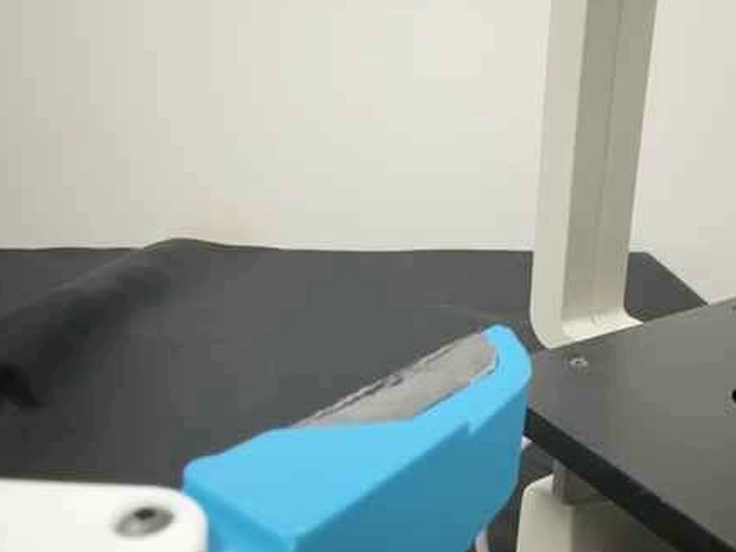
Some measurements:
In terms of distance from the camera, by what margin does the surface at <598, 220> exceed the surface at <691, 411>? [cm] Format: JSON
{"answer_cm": 8.3}
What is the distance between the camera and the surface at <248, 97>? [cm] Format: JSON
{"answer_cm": 99.5}
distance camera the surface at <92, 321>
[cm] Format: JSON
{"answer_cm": 73.9}
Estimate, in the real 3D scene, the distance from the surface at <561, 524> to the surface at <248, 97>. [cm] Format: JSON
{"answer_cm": 81.2}
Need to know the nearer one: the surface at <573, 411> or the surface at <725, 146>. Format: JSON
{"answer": "surface at <573, 411>"}
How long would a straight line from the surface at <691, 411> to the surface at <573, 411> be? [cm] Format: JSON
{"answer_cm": 3.9}
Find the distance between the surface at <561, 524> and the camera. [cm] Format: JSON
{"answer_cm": 29.8}
